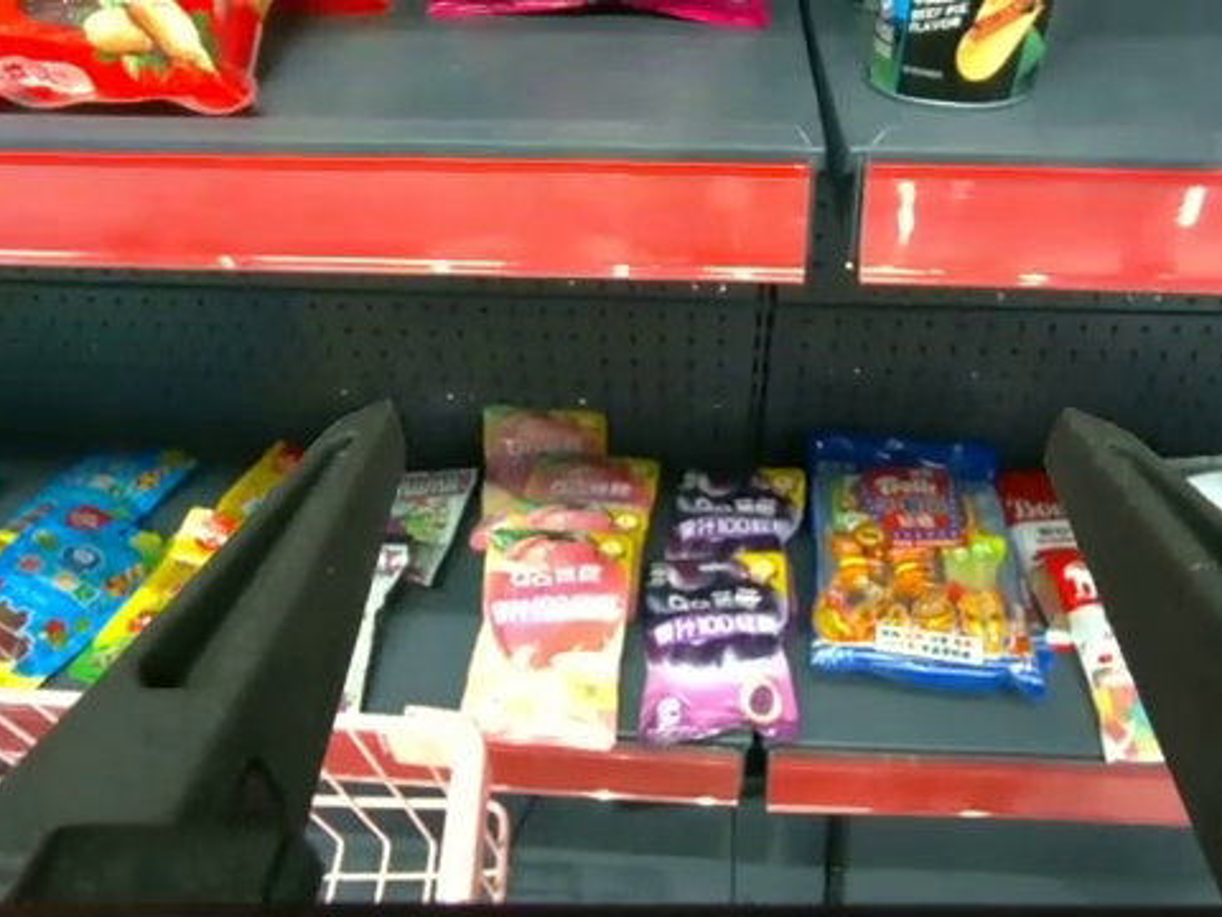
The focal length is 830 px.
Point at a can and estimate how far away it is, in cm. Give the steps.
Pixel: (955, 54)
Opposite edges: (871, 53), (1042, 53)
Apparent span = 1042 - 871 = 171 px
Actual span ≈ 6.3 cm
Depth = focal length * actual span / apparent span = 830 * 6.3 / 171 = 30.6 cm
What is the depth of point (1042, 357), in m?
0.688
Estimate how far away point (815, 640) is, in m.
0.599
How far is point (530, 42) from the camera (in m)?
0.382
